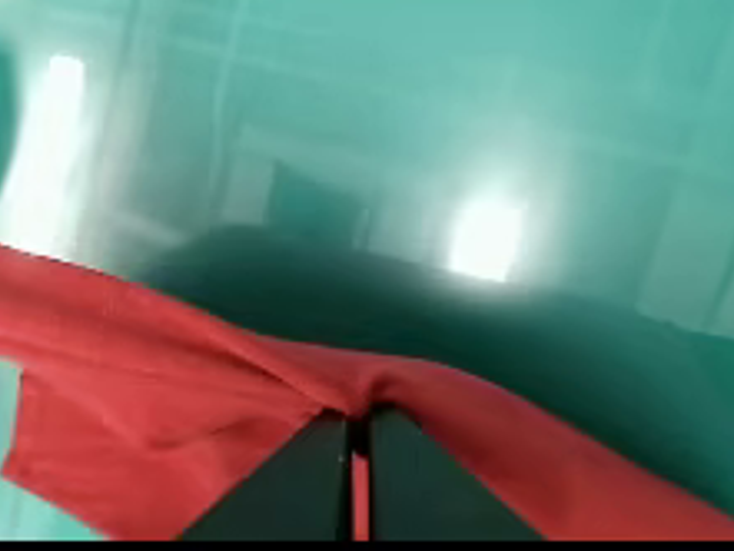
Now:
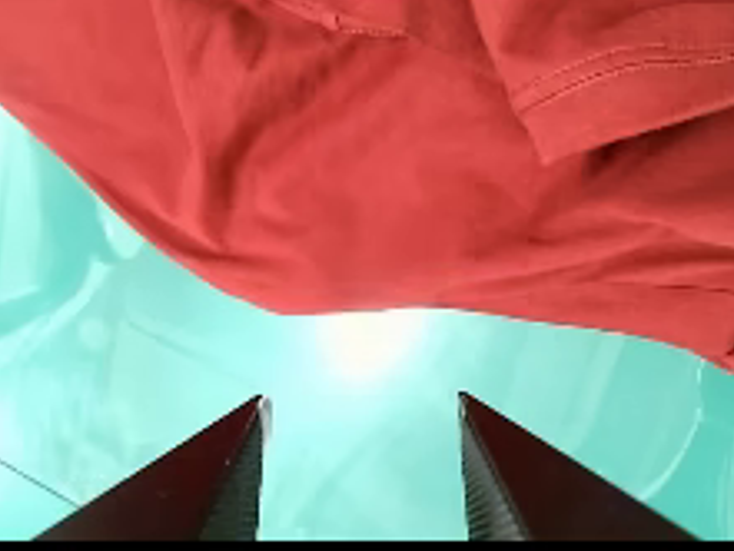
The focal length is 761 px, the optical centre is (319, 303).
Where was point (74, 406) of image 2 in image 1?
out of view
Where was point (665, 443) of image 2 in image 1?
out of view
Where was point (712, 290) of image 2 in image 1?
out of view
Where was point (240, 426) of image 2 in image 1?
on the gripper
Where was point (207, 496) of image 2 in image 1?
on the gripper
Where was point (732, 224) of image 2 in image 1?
out of view
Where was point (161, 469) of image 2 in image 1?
on the gripper
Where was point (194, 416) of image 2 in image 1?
out of view
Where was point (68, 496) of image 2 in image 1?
out of view
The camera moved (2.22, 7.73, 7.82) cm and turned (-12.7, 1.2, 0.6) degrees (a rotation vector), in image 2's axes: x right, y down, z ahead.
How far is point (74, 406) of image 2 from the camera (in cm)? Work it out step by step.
Match in image 1: out of view, so can't triangulate
Depth by eye ≈ 51.4 cm
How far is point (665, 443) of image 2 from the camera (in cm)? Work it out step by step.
Match in image 1: out of view, so can't triangulate
Depth by eye ≈ 35.4 cm
